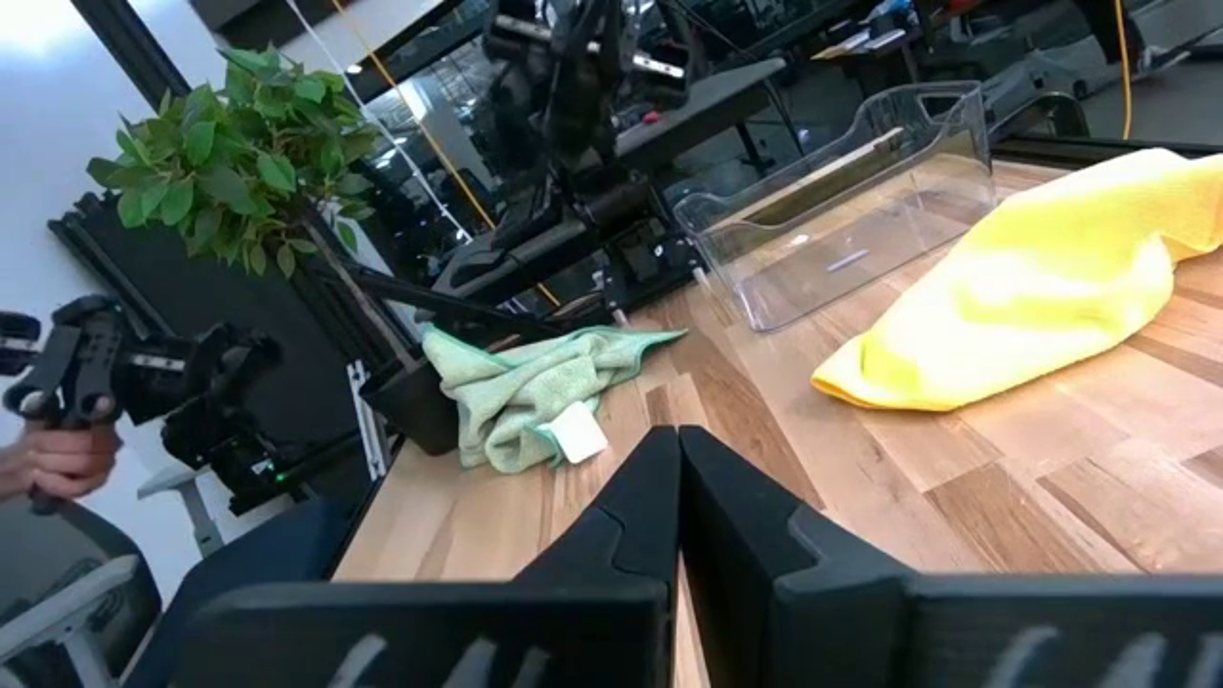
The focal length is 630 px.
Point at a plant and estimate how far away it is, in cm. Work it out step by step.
Pixel: (226, 171)
Edges: (203, 255), (281, 60)
Apparent size = √((281 - 203)² + (255 - 60)²) = 210 px
Actual size ≈ 19.2 cm
Distance from the camera = focal length · actual size / apparent size = 630 · 19.2 / 210 = 57.6 cm
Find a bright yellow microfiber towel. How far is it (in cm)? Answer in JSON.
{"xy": [1051, 283], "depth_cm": 40.6}
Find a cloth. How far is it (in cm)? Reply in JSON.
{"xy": [516, 385], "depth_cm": 58.2}
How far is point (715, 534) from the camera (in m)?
0.08
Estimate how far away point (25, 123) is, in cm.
139.9
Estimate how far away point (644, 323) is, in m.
0.71
